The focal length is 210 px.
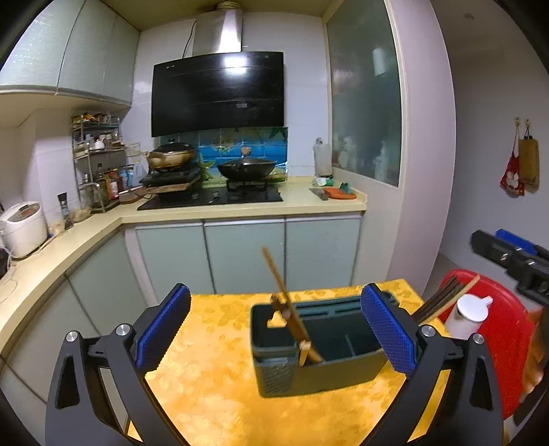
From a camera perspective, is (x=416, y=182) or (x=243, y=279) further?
(x=243, y=279)

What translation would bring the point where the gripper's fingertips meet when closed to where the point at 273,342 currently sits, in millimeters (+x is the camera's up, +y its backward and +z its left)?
(-141, -161, 0)

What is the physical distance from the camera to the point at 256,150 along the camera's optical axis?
132.3 cm

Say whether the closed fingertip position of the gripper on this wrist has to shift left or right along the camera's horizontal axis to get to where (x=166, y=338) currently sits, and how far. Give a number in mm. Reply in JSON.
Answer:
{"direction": "left", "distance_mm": 48}

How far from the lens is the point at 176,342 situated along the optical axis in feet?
1.194

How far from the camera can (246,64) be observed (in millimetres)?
987

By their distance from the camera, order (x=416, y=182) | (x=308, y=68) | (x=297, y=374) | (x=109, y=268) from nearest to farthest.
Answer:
(x=297, y=374) → (x=416, y=182) → (x=109, y=268) → (x=308, y=68)

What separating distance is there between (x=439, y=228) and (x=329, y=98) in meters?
1.076

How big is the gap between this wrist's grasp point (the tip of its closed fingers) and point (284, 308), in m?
0.050

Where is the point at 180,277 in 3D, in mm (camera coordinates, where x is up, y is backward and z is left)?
(-251, -981, 471)

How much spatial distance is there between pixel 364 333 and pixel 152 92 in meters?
1.525

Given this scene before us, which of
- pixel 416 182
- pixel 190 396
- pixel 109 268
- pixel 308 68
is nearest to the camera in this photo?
pixel 190 396

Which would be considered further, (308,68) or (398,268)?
(308,68)

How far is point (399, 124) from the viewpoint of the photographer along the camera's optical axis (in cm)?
60.6

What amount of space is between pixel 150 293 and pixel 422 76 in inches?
65.08

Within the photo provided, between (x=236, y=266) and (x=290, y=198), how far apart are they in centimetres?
42.3

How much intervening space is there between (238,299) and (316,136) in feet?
3.973

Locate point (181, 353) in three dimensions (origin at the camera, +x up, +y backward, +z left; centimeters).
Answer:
(-25.1, -34.0, 18.5)

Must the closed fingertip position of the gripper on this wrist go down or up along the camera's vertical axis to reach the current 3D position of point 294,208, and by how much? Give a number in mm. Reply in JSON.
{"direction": "up", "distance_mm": 119}

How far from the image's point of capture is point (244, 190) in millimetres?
1144

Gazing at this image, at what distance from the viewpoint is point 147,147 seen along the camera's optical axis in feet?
3.962

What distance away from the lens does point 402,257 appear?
0.753 meters

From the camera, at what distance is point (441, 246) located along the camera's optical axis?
1.735 m

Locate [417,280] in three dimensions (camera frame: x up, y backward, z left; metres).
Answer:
(-0.252, -0.823, -0.690)

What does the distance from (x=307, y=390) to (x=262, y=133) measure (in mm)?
1352

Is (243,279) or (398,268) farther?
(243,279)

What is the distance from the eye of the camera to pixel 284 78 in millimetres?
1155
